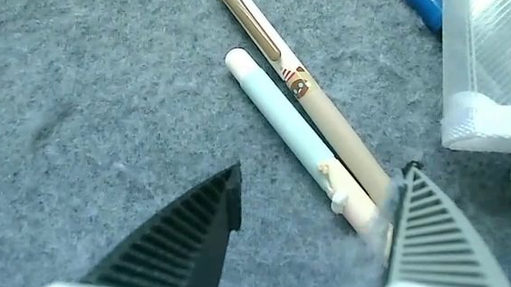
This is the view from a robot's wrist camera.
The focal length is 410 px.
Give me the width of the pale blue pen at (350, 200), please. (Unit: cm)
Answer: 1.2 cm.
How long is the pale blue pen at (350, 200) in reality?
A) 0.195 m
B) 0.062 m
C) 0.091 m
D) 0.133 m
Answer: C)
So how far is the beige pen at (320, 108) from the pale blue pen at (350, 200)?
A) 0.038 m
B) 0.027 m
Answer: A)
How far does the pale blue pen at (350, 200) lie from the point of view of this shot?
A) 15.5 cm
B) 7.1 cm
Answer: A)
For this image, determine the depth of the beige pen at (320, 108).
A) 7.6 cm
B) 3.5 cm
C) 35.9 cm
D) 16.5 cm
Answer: D)
